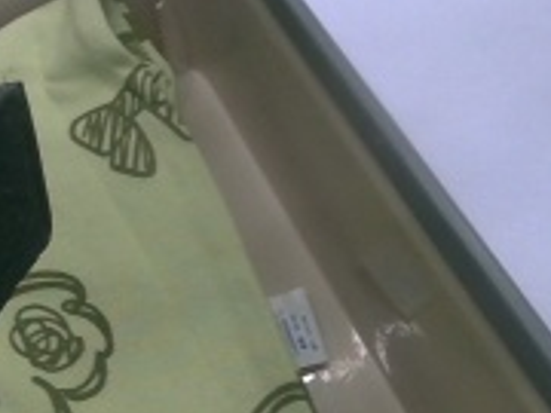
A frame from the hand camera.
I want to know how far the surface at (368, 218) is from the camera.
Its depth is about 17.3 centimetres.
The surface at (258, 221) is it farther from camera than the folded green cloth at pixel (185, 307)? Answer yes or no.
yes
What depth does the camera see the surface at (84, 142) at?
Somewhere near 20.5 centimetres.
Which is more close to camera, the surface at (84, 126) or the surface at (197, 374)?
The surface at (197, 374) is in front.
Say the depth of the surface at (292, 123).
That's 19.9 centimetres.
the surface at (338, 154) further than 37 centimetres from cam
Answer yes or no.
no
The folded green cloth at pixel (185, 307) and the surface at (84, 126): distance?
About 6.5 centimetres.
